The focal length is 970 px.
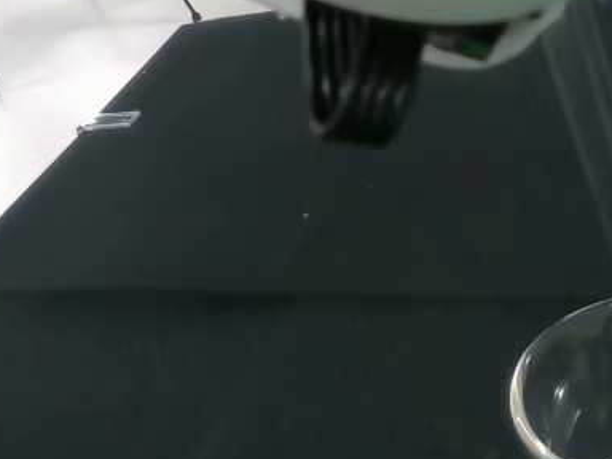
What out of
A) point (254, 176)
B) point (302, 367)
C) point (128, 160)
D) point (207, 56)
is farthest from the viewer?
point (207, 56)

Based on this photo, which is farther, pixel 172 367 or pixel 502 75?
pixel 502 75

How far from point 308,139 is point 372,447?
25.9 cm

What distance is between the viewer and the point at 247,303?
0.475 meters

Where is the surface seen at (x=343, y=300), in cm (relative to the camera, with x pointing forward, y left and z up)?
(45.4, -1.8, -3.3)

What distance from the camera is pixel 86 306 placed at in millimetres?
516

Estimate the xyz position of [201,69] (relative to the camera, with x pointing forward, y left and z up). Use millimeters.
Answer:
(728, 77, 118)

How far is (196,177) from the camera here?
596 mm

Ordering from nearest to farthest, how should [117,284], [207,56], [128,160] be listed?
[117,284], [128,160], [207,56]

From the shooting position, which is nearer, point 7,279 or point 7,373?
point 7,373

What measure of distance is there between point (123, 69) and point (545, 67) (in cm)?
233.5

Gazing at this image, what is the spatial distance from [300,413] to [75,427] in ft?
0.358

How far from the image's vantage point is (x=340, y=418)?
39.1 cm

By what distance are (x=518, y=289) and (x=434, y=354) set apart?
0.165 ft

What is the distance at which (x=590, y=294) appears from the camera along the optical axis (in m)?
0.407

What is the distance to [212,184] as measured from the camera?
58.2 centimetres

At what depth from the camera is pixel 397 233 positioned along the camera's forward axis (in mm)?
485

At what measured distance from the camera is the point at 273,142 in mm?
602

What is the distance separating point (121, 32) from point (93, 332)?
8.696 ft

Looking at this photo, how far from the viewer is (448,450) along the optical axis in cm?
36.1

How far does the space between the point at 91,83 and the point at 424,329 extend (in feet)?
8.145

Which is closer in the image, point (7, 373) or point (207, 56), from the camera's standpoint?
point (7, 373)

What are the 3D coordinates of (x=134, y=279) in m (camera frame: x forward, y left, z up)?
(0.523, 0.092, -0.027)
